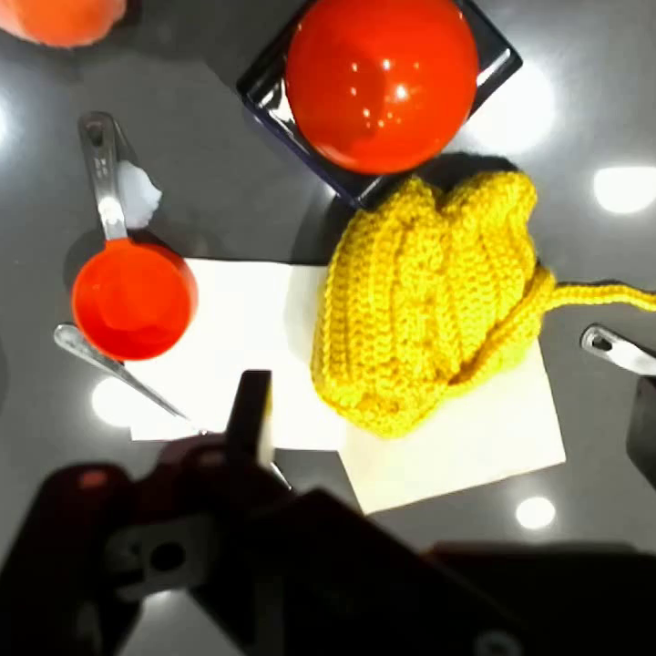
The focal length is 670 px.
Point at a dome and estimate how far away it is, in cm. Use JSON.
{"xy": [380, 87], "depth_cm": 28.9}
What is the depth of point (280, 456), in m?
0.511
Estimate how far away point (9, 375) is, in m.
0.477
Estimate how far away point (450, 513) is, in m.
0.541
